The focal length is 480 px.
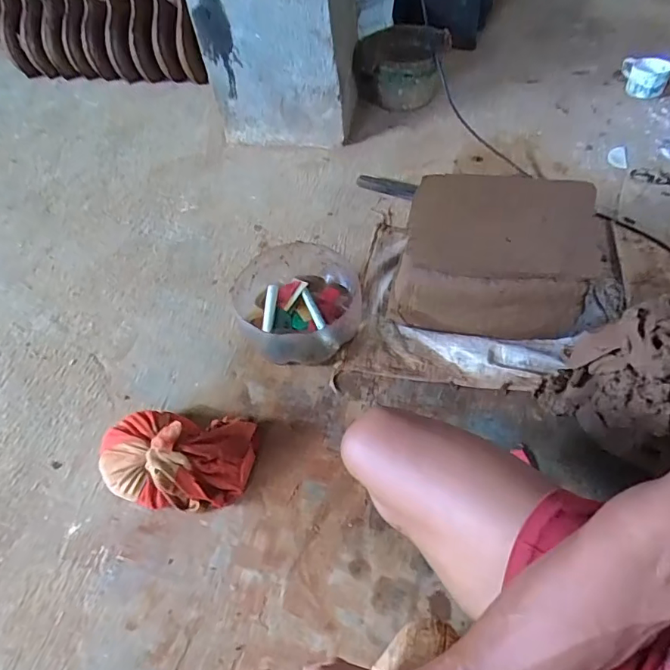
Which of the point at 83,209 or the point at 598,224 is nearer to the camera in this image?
the point at 598,224

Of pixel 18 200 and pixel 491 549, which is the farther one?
pixel 18 200

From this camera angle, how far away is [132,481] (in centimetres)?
76.3

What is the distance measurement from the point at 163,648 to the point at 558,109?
59.41 inches

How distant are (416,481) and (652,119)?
1.265 metres

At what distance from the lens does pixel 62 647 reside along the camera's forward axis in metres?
0.669

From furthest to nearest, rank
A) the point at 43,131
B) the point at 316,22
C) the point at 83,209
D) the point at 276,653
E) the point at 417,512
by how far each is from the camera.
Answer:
the point at 43,131 → the point at 83,209 → the point at 316,22 → the point at 276,653 → the point at 417,512

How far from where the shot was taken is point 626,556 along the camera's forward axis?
32.0 centimetres

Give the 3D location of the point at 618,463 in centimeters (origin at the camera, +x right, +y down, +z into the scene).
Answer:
(43.3, 19.6, 73.1)

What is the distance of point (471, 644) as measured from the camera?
1.228ft

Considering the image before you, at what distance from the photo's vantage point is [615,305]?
36.67 inches

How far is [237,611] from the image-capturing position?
68.3 cm

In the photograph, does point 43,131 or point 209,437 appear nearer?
point 209,437

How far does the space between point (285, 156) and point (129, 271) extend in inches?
20.92

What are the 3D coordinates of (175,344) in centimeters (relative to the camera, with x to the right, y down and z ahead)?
(-32.7, 1.9, 97.9)

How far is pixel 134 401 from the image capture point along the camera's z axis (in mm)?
906

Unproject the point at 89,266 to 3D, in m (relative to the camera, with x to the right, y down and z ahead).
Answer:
(-0.575, -0.160, 1.122)

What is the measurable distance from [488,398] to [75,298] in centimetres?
90.5

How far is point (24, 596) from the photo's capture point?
2.336 feet

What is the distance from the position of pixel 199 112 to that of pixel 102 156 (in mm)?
317

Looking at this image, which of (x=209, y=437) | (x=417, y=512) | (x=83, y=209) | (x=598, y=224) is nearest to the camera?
(x=417, y=512)

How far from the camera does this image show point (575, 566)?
1.128 feet

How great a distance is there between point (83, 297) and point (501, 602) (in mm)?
1027
